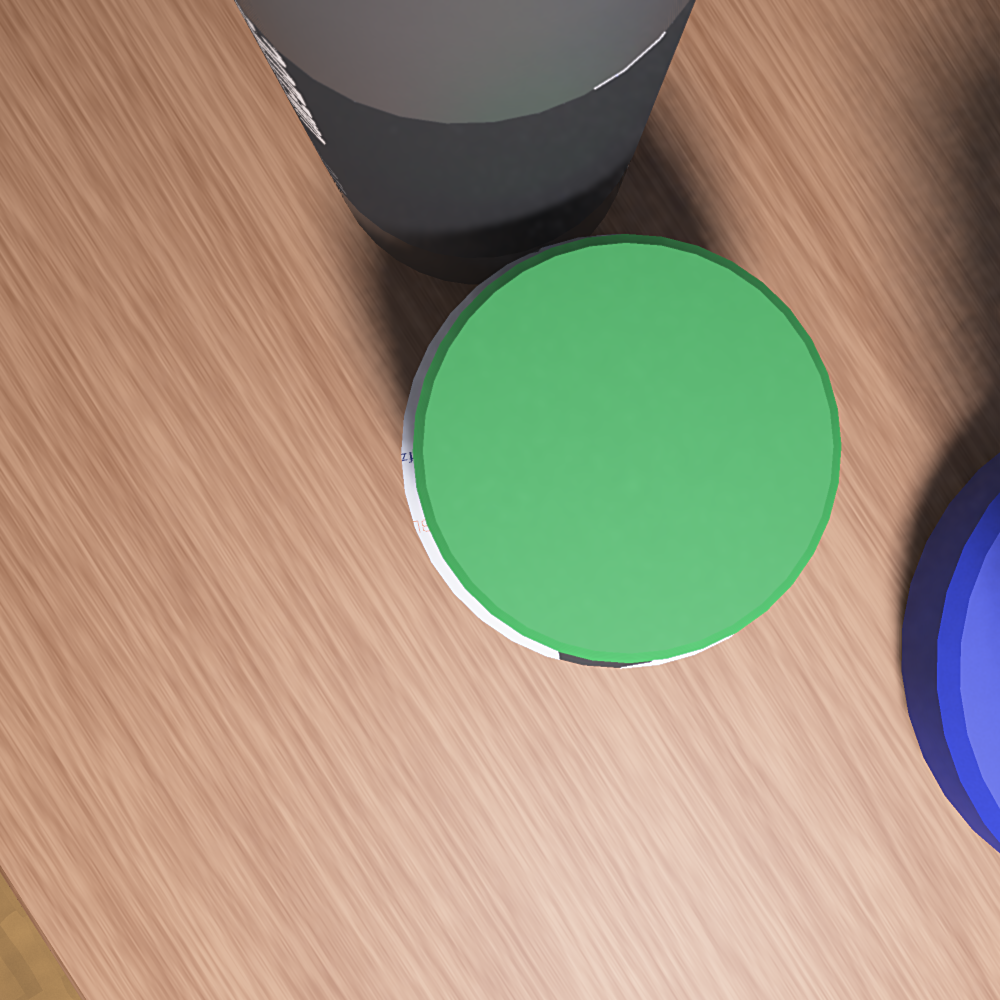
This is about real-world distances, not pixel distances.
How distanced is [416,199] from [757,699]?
0.163 metres

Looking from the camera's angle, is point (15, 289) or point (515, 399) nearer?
point (515, 399)

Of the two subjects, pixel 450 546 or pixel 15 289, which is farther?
pixel 15 289

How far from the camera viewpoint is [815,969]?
339 millimetres

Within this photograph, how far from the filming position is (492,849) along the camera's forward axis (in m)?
0.339

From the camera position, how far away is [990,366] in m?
0.337

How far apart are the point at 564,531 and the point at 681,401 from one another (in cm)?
3.2

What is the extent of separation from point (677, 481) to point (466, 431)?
0.039 m

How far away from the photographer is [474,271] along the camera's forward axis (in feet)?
1.039

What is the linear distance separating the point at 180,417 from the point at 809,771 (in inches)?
7.21

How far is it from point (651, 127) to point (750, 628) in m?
0.129

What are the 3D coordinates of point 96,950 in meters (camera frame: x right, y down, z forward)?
(-0.103, 0.115, 0.339)

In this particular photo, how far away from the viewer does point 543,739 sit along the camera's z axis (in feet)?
1.110

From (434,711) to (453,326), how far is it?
128 millimetres

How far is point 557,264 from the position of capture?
9.51 inches

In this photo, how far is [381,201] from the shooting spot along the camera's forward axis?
0.259 metres

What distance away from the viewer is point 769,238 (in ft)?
1.106

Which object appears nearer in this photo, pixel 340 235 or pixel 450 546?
pixel 450 546

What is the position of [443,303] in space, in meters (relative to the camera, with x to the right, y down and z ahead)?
(-0.014, -0.050, 0.337)

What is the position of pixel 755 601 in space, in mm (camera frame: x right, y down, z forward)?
(46, 18, 242)

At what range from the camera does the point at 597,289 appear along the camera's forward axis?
0.242m
